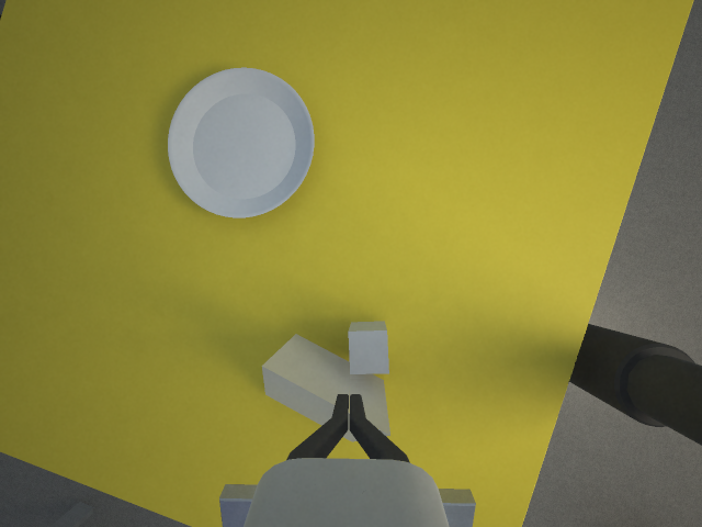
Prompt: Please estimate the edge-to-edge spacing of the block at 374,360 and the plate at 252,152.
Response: 6.4 in

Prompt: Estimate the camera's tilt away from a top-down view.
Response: 4°

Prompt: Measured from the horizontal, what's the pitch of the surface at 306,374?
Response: 90°

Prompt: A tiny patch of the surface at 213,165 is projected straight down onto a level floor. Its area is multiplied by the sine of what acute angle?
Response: 90°

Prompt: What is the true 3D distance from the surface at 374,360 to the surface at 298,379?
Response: 3.3 in

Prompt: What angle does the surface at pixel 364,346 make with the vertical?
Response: 90°

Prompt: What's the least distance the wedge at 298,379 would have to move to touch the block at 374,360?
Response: 0.2 in

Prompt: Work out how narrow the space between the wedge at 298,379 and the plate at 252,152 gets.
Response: 5.9 in

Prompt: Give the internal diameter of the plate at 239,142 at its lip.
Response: 6.9 in

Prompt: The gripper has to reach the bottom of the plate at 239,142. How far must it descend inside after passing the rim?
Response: 0.4 in

